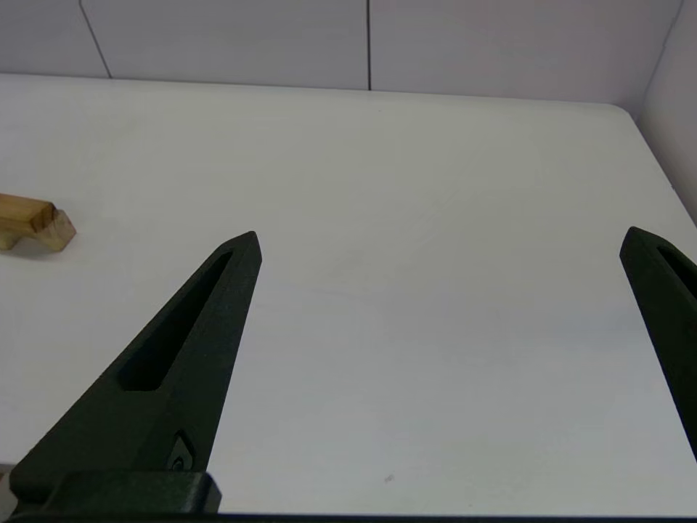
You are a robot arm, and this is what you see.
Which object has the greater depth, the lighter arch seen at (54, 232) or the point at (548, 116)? The point at (548, 116)
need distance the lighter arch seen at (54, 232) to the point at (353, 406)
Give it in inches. 13.0 inches
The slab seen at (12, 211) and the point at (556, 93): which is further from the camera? The point at (556, 93)
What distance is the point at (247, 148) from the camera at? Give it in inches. 23.8 inches
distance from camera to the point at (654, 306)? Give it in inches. 3.9 inches
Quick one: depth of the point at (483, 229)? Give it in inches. 18.4 inches
